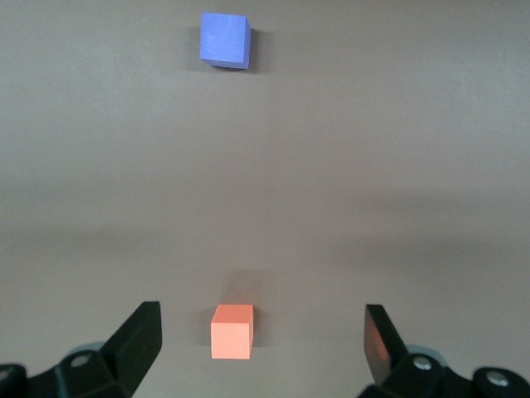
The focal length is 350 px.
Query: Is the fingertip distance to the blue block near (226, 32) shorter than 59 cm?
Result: Yes.
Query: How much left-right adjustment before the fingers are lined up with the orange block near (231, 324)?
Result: 7.6 cm left, approximately.
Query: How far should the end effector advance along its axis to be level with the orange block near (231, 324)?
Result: It's 36.0 cm.
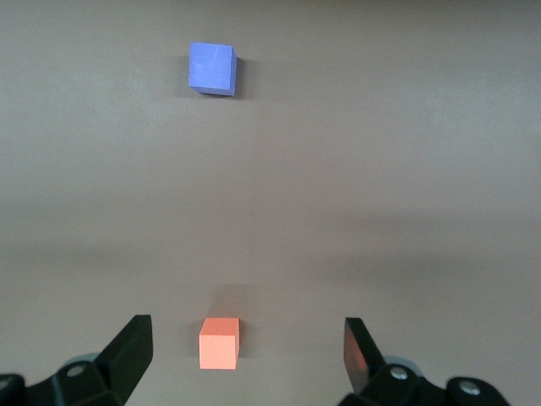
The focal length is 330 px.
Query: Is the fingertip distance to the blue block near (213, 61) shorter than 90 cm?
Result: Yes.
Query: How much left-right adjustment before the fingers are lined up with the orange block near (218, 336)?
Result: 7.6 cm left, approximately.
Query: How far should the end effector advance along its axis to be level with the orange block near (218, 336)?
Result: It's 36.0 cm.
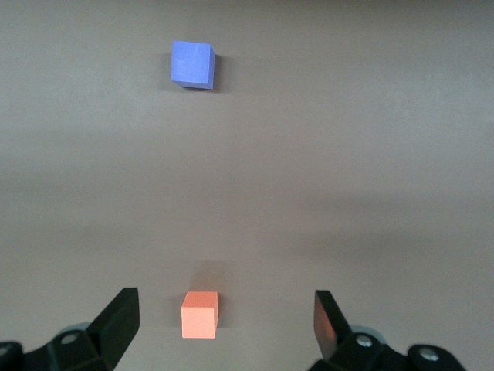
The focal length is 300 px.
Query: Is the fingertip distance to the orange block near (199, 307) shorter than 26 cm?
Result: No.
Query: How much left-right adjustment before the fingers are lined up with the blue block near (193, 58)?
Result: 7.4 cm left, approximately.
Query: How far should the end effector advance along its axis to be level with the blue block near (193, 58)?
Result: It's 33.6 cm.
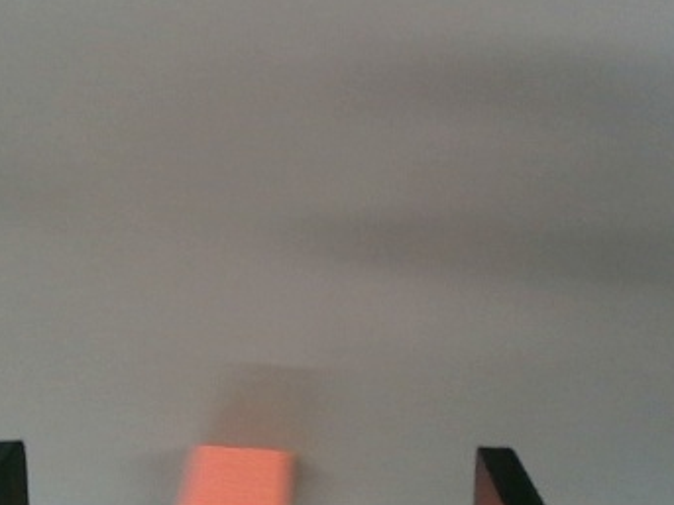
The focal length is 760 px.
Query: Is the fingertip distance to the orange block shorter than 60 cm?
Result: Yes.
